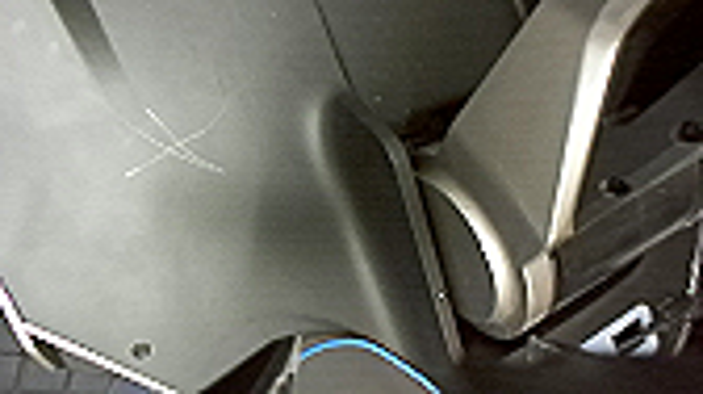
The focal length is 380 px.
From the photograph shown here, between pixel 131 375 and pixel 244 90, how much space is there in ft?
0.613

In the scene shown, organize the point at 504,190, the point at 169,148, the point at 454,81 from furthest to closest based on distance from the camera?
the point at 454,81, the point at 169,148, the point at 504,190

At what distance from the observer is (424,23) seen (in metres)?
0.309

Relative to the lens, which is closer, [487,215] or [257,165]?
[487,215]

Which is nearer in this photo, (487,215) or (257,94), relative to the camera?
(487,215)

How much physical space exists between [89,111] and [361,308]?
20.9 cm

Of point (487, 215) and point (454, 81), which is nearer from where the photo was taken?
point (487, 215)

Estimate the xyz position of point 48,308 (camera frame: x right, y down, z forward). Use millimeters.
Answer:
(-168, 57, 210)

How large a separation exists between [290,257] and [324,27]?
0.158m

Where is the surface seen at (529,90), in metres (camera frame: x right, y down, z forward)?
(0.080, -0.051, 0.162)

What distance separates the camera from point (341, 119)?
0.802ft

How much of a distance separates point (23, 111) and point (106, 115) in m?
0.040

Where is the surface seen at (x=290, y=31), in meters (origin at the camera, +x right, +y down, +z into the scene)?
(-0.036, -0.114, 0.243)

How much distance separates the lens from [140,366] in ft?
0.740

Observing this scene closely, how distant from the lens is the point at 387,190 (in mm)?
237

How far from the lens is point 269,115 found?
9.56 inches

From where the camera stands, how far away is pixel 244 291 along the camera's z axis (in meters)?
0.242

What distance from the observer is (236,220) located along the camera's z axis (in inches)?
9.42

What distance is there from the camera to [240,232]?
0.788ft

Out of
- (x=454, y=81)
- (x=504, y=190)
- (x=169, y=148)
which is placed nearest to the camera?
(x=504, y=190)

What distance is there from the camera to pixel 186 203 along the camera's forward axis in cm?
23.0

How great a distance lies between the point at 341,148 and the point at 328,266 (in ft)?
0.262

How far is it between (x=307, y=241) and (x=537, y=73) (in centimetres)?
16.3
